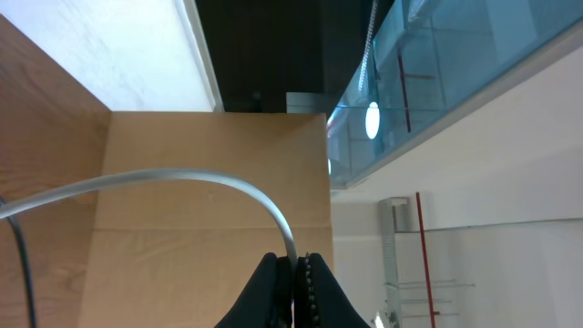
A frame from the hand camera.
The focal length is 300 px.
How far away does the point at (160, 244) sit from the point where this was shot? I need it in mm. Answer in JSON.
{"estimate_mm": 940}
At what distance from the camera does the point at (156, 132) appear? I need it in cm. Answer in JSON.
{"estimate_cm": 102.5}
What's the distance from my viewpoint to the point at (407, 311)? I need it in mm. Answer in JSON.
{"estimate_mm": 3250}
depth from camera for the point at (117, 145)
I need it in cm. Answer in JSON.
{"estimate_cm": 99.9}
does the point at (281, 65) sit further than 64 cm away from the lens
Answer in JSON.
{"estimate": true}
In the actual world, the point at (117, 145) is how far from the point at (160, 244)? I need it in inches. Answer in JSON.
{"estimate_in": 14.6}
